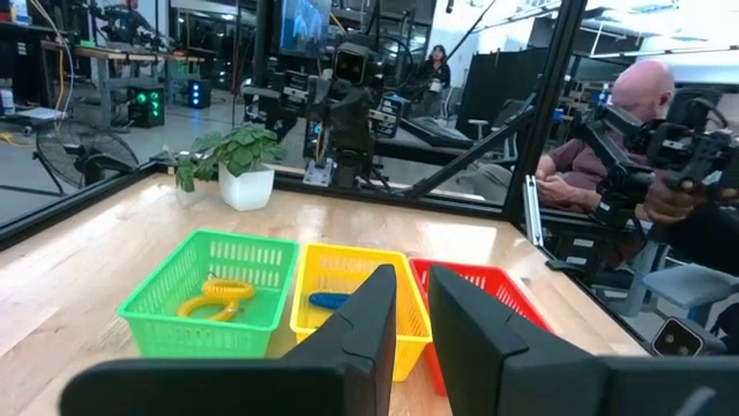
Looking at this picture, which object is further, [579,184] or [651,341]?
[579,184]

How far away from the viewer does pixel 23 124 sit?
3.13 meters

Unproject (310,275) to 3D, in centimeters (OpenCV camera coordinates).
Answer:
(-6.9, 7.0, 41.3)

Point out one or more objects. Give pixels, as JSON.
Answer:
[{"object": "person", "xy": [612, 140]}]

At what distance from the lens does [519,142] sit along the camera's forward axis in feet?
2.48

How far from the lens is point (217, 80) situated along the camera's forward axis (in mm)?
3768

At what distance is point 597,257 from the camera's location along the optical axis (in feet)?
2.75

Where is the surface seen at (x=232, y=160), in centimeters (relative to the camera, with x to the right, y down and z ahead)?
(-20.6, -7.6, 54.7)

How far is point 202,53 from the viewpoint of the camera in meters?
3.66

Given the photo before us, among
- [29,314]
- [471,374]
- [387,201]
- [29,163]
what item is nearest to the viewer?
[471,374]

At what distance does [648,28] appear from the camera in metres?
3.17

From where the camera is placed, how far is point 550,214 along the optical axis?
2.728 ft

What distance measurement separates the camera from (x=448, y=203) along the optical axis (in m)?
0.78

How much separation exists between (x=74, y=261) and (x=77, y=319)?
0.11 m

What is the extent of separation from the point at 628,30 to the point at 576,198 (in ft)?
9.82

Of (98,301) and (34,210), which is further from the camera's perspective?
(34,210)

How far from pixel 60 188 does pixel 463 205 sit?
262.6 centimetres

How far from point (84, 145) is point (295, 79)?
7.693 feet
